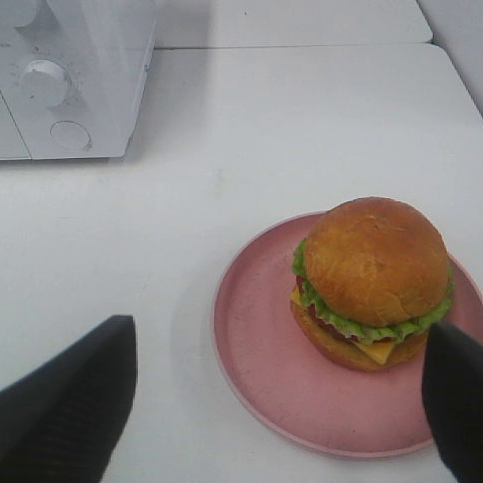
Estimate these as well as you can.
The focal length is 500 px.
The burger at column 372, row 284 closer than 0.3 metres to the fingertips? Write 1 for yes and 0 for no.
1

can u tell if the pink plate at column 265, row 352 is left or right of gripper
For the pink plate at column 265, row 352, it's left.

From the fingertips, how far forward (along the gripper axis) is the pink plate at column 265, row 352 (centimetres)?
The pink plate at column 265, row 352 is 21.2 centimetres ahead.

